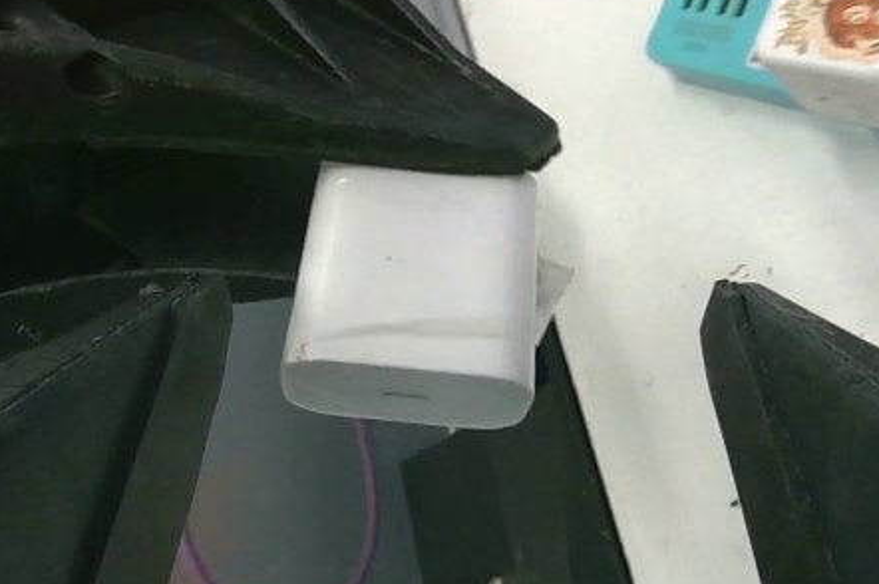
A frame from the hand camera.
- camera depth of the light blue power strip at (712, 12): 17 inches
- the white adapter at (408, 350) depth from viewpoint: 5 inches
